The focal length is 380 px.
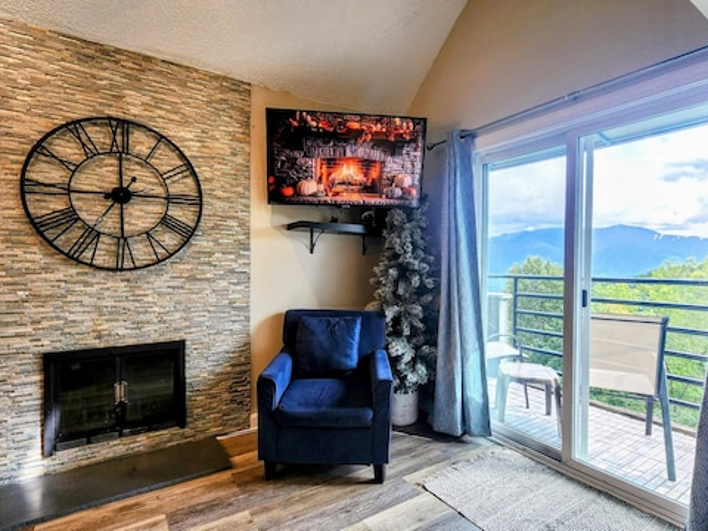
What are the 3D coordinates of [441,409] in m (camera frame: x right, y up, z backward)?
(0.62, -1.01, -2.64)

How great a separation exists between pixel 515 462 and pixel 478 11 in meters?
3.01

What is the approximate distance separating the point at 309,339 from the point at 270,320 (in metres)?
0.42

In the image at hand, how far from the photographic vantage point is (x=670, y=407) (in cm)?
188

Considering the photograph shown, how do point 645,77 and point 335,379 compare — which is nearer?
point 645,77

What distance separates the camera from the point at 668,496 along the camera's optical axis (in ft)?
5.83

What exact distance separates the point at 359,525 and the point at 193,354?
1530mm

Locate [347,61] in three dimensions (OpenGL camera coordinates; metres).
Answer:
(-0.04, 1.50, -2.79)

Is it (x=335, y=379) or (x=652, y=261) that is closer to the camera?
(x=652, y=261)

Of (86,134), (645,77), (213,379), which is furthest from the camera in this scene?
(213,379)

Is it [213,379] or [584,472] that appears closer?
[584,472]

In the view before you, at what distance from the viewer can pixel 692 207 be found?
5.79 ft

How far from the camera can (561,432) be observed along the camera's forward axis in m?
2.26

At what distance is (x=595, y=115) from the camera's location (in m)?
2.00

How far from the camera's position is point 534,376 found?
2.45 metres

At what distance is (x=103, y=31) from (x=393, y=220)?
6.94 feet

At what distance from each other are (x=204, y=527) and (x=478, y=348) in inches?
73.4

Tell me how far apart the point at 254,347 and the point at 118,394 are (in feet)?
2.85

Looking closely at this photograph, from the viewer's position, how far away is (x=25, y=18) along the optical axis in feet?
6.98

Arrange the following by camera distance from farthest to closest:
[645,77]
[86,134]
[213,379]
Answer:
[213,379]
[86,134]
[645,77]

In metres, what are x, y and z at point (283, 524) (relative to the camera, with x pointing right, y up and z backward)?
(-0.33, -1.22, -1.81)

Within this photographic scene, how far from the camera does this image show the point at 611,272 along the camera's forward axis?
6.68ft

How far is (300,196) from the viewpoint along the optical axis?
8.73ft
